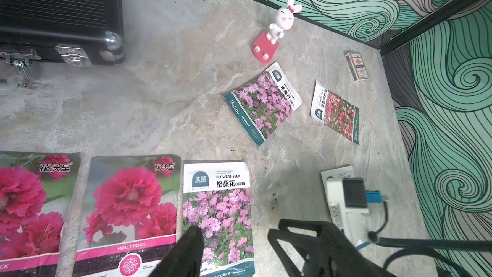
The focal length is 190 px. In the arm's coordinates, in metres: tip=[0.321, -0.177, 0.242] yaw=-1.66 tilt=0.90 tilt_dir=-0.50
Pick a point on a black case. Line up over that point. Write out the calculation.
Black case: at (61, 21)
Where the gripper would land: (195, 205)
Gap right in the picture ≈ -0.183 m
Gap up in the picture ≈ 0.196 m
Picture right, in the arm's axes = (cos(yaw), sin(yaw)) = (cos(-1.66), sin(-1.66)) = (-0.089, -0.996)
Picture up, in the arm's axes = (-sin(yaw), cos(yaw)) = (0.996, -0.089)
Move = gap right × picture right + gap up × picture up = -0.183 × (-0.089, -0.996) + 0.196 × (0.996, -0.089) = (0.212, 0.165) m
Goal = tip + move = (0.321, -0.177) + (0.212, 0.165) = (0.533, -0.012) m
Length of the move = √(0.212² + 0.165²) = 0.269 m
Lined up to begin with (within 0.02 m)? 0.269 ≥ 0.02, so no
